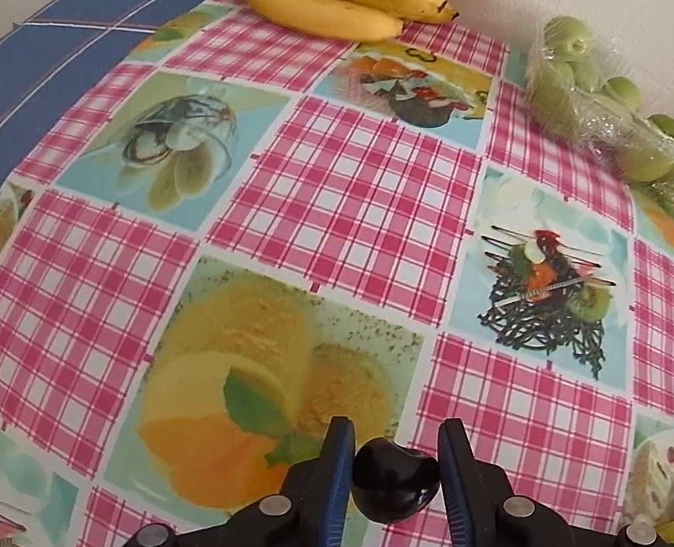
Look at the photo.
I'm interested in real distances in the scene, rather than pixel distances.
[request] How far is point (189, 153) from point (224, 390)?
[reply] 5.5 inches
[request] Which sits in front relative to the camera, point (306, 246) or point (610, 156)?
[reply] point (306, 246)
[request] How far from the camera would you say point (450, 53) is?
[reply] 12.3 inches
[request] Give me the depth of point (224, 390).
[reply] 6.5 inches
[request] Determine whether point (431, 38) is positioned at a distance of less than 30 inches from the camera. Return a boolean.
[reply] true
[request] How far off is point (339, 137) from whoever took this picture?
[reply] 9.4 inches
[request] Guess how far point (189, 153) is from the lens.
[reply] 8.8 inches
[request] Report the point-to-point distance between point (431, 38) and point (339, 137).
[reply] 7.0 inches
